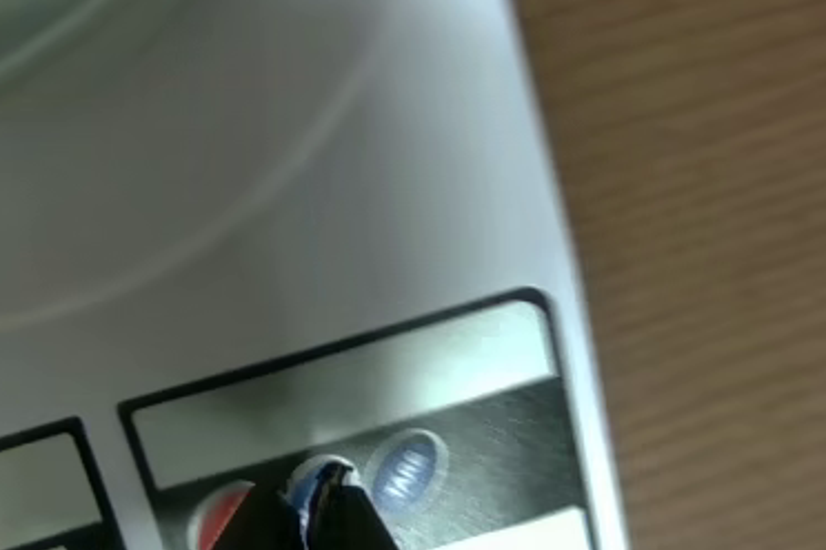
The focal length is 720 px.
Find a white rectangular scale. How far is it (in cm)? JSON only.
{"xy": [203, 278], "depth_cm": 10.7}
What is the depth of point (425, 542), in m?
0.117
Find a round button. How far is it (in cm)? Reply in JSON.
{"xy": [207, 508], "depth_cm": 11.2}
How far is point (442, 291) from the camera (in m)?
0.111
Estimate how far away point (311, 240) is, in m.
0.108
